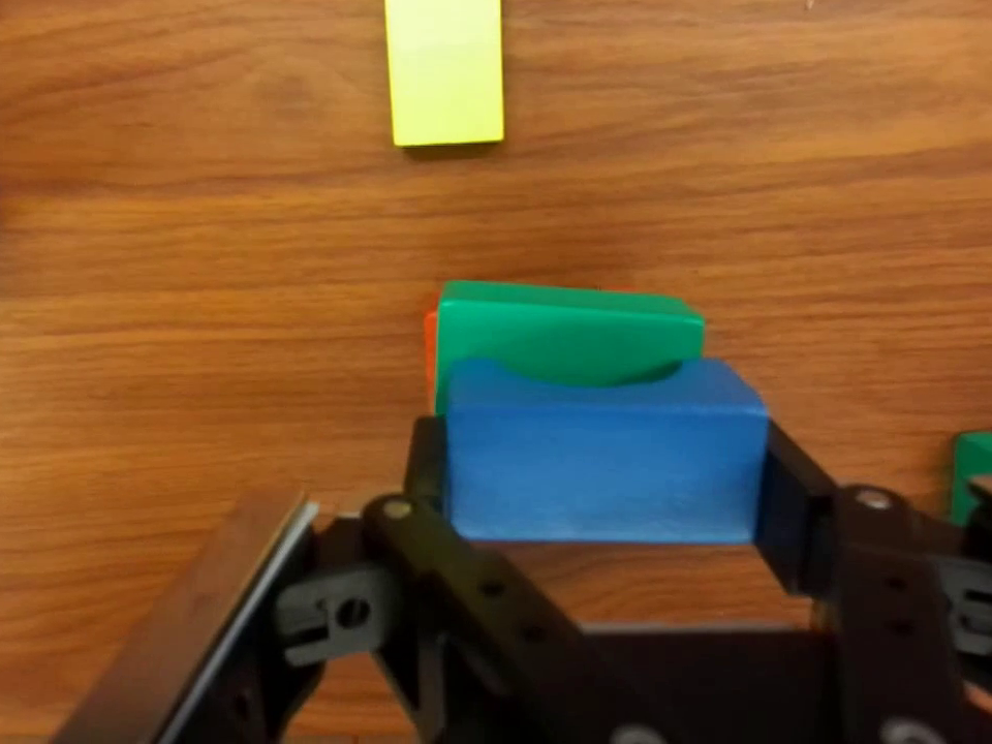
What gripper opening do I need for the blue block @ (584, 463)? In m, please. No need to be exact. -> 0.03 m
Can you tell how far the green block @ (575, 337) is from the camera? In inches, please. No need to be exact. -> 7 in
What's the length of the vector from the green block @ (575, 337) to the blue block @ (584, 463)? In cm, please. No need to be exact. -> 3 cm
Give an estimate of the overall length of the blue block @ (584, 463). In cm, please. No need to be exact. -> 6 cm
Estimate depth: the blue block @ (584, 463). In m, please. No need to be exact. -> 0.15 m
